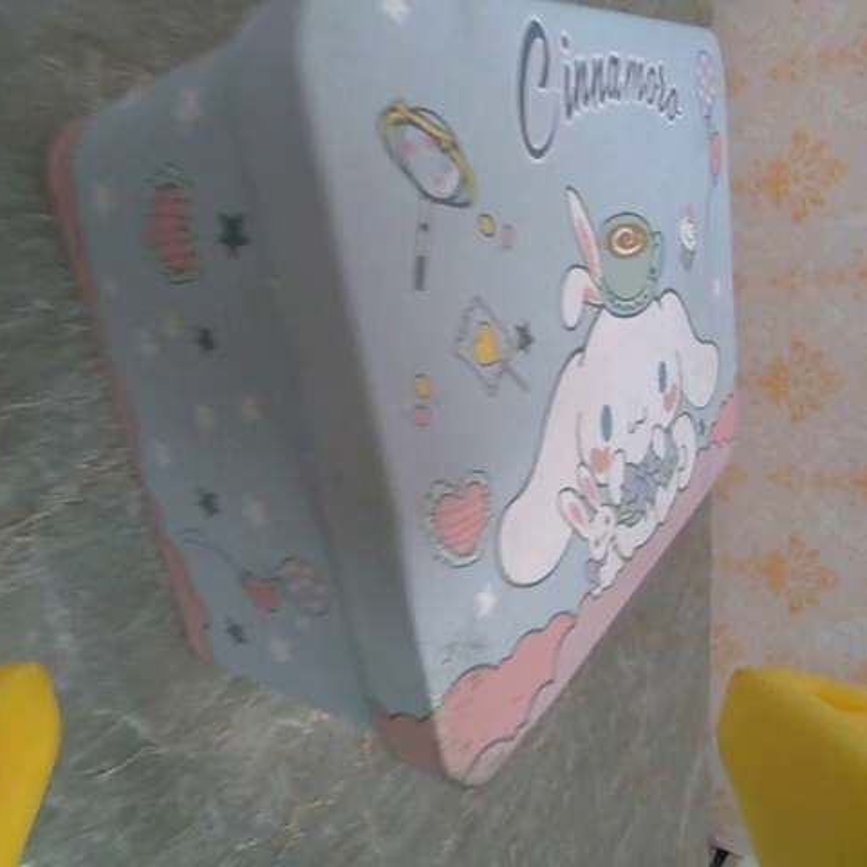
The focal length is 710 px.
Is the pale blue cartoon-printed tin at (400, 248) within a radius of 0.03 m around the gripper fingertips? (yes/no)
no
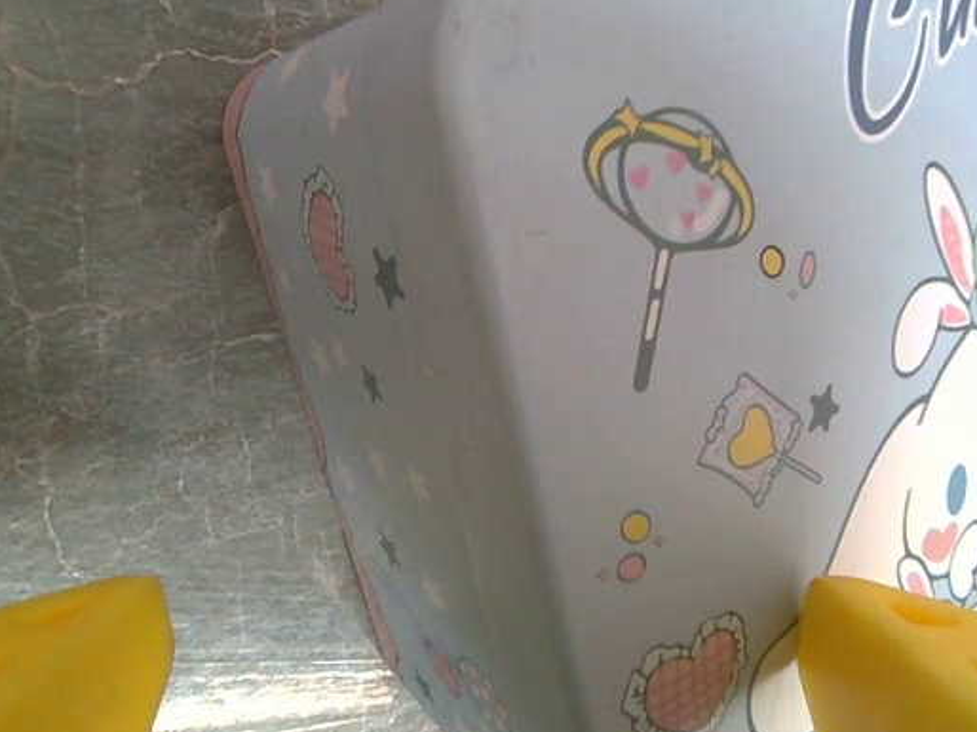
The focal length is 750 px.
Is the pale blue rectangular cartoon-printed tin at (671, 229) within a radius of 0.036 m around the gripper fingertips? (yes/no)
no
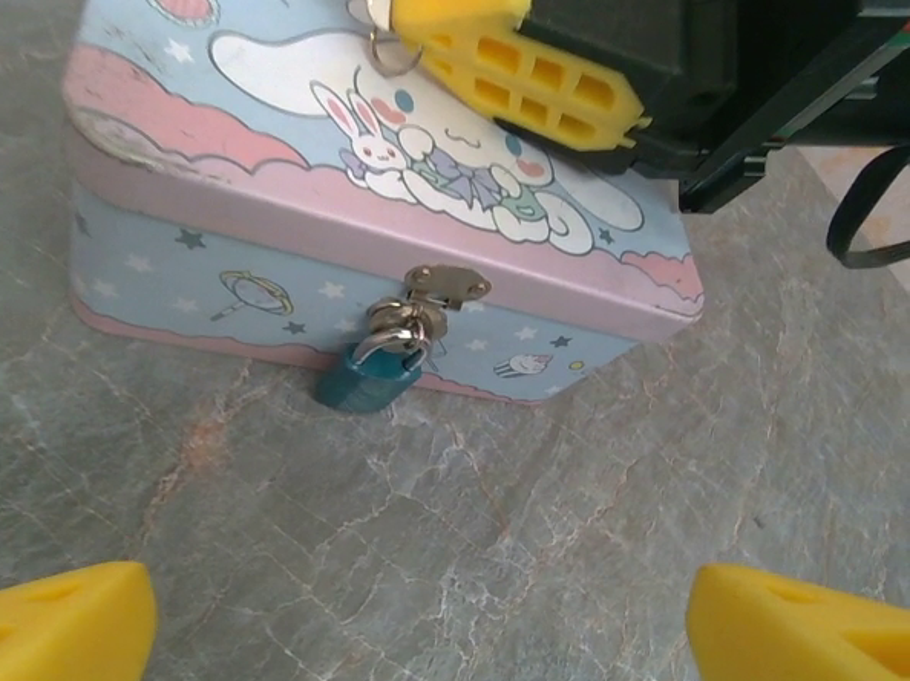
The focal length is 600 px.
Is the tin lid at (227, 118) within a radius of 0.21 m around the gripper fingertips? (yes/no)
yes
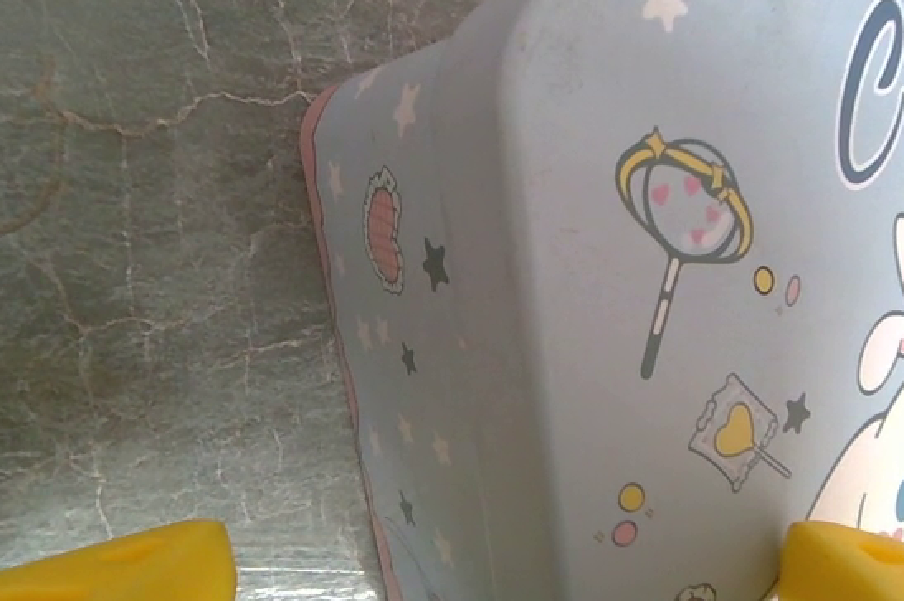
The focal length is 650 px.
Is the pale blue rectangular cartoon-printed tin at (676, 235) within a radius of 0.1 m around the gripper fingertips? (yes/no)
yes
